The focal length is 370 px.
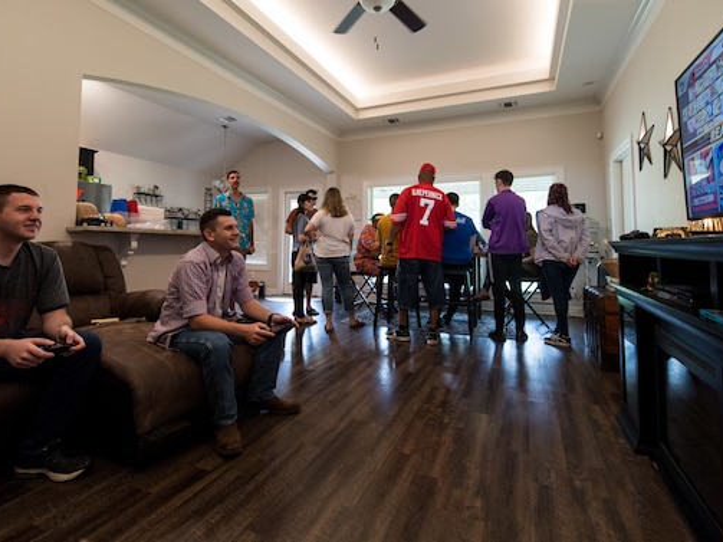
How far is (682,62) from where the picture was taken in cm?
275

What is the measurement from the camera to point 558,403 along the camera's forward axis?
2115mm

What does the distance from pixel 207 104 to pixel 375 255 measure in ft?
8.38

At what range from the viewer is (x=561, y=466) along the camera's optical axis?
1494 mm

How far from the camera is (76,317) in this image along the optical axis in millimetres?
2198

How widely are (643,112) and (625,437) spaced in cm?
331

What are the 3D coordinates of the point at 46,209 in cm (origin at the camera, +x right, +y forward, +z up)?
(-219, 253, 43)

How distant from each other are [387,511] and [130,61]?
3.83 m

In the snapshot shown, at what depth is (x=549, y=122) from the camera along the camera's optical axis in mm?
5735

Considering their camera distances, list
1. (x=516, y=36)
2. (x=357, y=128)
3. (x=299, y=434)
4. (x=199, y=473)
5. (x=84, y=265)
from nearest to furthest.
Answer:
(x=199, y=473) → (x=299, y=434) → (x=84, y=265) → (x=516, y=36) → (x=357, y=128)

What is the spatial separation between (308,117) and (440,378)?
4.88 m

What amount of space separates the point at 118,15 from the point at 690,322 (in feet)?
13.8

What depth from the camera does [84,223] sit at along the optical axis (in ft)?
8.88

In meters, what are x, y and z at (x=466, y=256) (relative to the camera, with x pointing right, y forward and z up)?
(1.06, 3.85, 0.15)

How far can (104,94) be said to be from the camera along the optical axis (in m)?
4.91

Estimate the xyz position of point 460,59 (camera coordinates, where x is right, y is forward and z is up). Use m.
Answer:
(1.31, 5.04, 2.82)

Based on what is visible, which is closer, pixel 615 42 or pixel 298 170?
pixel 615 42

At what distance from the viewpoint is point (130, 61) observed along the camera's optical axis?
10.3ft

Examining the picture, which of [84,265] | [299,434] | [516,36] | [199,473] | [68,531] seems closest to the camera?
[68,531]

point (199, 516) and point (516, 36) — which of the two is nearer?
point (199, 516)

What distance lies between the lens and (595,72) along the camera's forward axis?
463 centimetres

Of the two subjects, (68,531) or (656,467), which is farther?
(656,467)

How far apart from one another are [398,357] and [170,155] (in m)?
5.91
